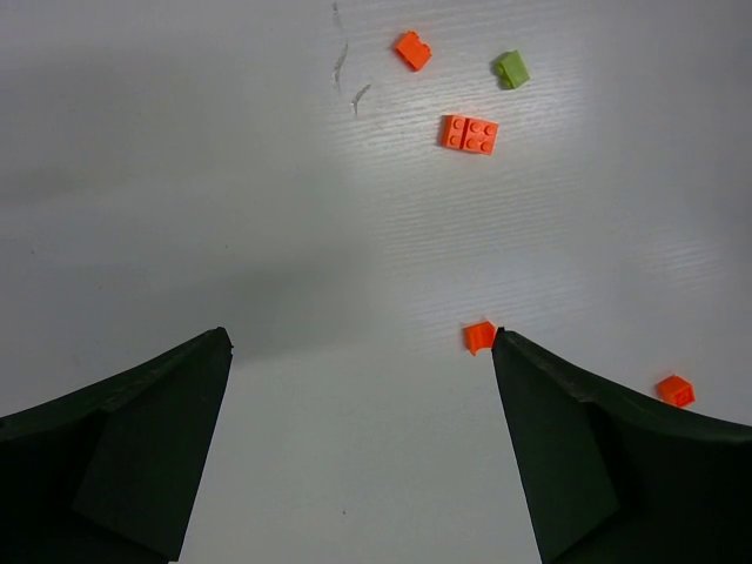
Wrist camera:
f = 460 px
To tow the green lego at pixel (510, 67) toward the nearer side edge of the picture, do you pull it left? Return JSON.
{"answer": "no"}
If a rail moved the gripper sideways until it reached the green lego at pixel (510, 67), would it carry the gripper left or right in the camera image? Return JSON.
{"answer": "right"}
